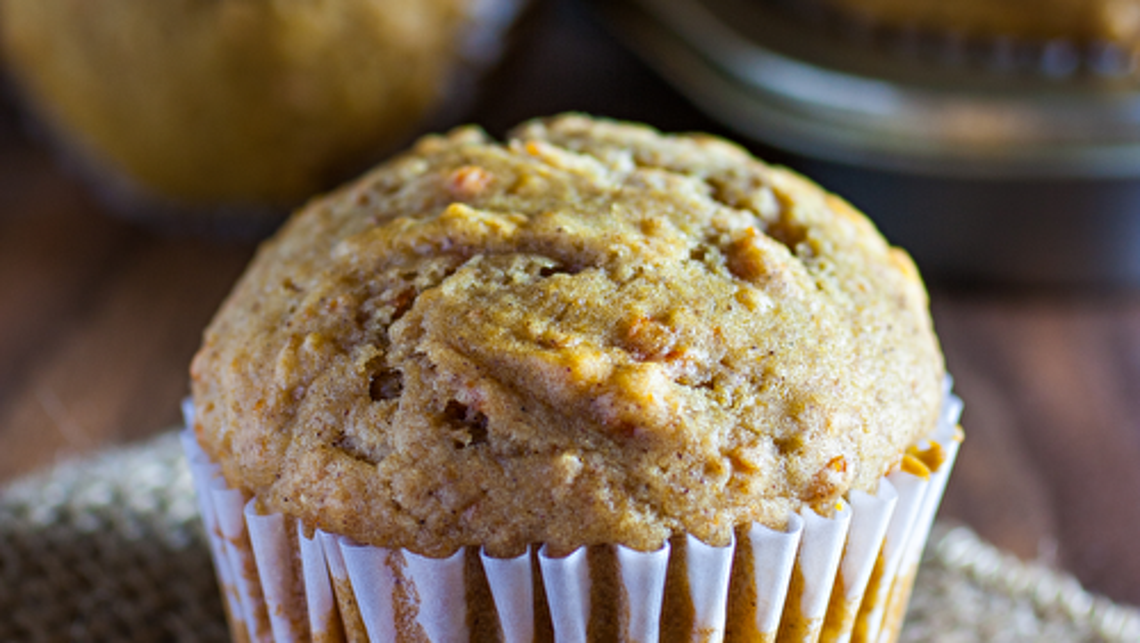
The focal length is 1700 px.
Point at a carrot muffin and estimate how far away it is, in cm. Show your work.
Position in the image: (568, 350)
Endpoints: (192, 370), (931, 329)
Apparent size = √((931 - 192)² + (370 - 329)²) = 740 px
True size ≈ 6.8 cm
Distance from the camera = focal length × true size / apparent size = 1700 × 6.8 / 740 = 15.6 cm
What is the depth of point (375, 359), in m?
0.15
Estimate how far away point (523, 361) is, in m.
0.15
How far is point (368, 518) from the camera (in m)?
0.15
